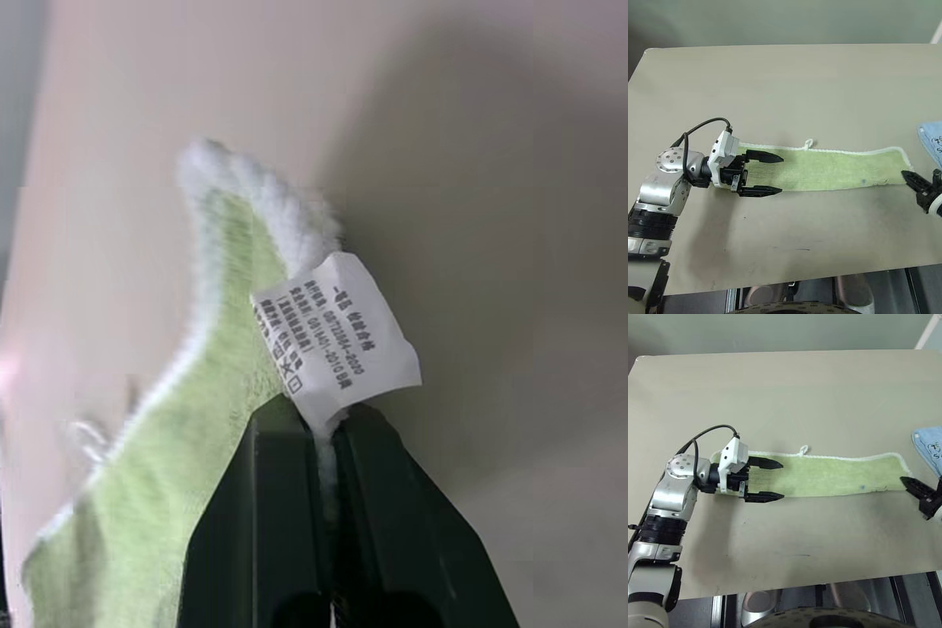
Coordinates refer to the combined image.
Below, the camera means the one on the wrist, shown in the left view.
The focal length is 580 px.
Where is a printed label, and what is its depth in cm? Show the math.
Pixel: (336, 336)
Edge pixels: (281, 373), (390, 309)
Span in the image = √((390 − 281)² + (373 − 309)²) = 126 px
True span ≈ 1.8 cm
Depth = focal length × true span / span in the image = 580 × 1.8 / 126 = 8.3 cm
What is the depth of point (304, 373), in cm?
8.2
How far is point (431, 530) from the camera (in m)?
0.065
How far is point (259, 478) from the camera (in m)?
0.069
